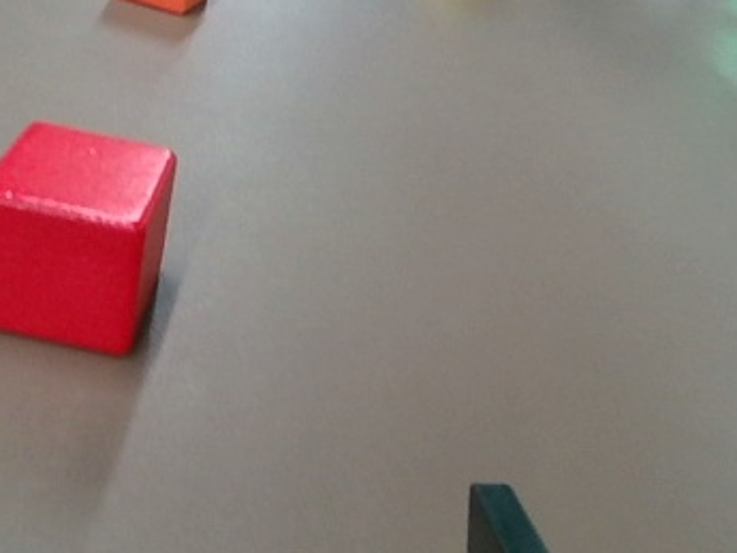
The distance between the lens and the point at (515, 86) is 537 millimeters.
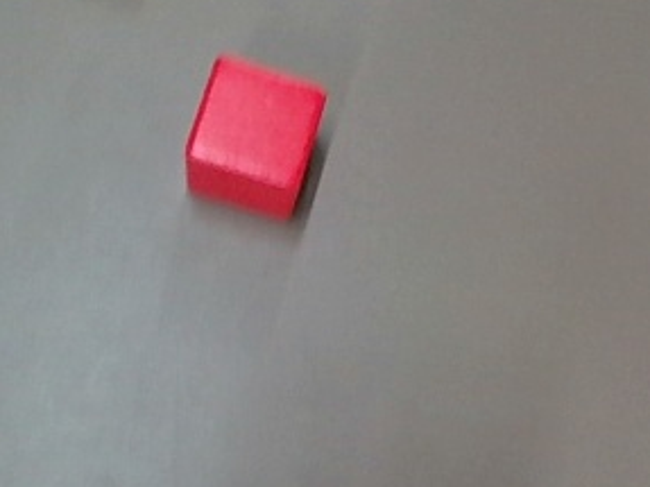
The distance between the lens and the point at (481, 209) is 441 millimeters.
